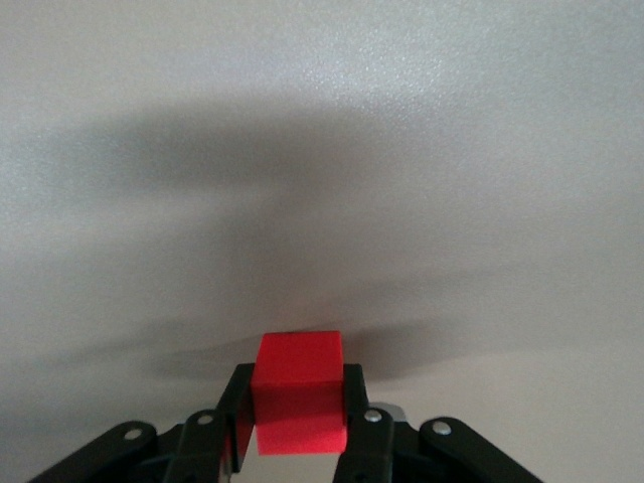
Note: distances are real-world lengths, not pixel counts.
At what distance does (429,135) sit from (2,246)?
0.590 ft

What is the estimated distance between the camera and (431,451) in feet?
0.338

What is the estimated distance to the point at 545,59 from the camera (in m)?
0.141

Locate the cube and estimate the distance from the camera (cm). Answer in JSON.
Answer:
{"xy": [299, 396], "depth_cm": 14.1}

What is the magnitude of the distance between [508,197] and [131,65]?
0.153 metres

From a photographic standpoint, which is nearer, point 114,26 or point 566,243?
point 114,26

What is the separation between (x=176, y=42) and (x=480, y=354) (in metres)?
0.180

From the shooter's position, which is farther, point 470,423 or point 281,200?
point 470,423

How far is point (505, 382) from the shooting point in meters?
0.183

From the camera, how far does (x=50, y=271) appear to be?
0.164 meters

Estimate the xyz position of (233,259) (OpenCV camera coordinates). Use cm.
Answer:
(-3.8, 0.7, 16.3)

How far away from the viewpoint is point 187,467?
8.8cm

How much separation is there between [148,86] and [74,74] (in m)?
0.027

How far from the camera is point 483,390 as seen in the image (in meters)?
0.184

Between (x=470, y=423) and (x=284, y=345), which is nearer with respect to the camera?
(x=284, y=345)

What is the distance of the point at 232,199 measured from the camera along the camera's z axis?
15.6cm

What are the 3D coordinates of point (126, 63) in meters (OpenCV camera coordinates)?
(-0.072, -0.065, 0.140)

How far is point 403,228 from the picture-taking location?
16.0 centimetres
